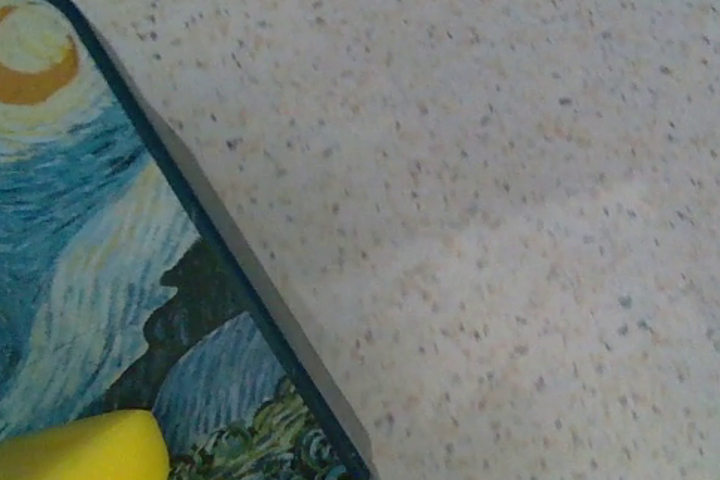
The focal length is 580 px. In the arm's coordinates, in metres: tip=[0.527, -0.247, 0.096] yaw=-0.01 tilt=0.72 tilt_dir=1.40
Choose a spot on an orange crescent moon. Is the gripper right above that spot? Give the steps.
Orange crescent moon: at (20, 84)
Spot straight below the gripper: (408, 413)
Offset right in the picture ≈ -0.077 m
Offset up in the picture ≈ 0.061 m
Picture right, in the arm's axes = (cos(yaw), sin(yaw)) = (cos(-0.01), sin(-0.01)) = (1.000, -0.010)
Picture up, in the arm's axes = (-sin(yaw), cos(yaw)) = (0.010, 1.000)
Move = offset right * picture right + offset up * picture up = -0.077 * (1.000, -0.010) + 0.061 * (0.010, 1.000) = (-0.076, 0.062) m
Target = tip + move = (0.527, -0.247) + (-0.076, 0.062) = (0.451, -0.185) m
Distance to move = sqrt((-0.076)^2 + 0.062^2) = 0.098 m
Lined up (within 0.02 m)? 0.098 >= 0.02, so no
